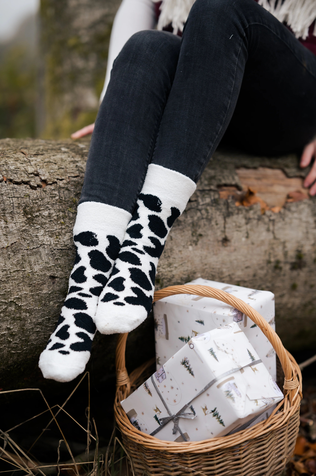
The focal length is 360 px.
Operator: Before I go further, how long is the sock cuff located at column 101, row 218?
Robot: 3.6 inches
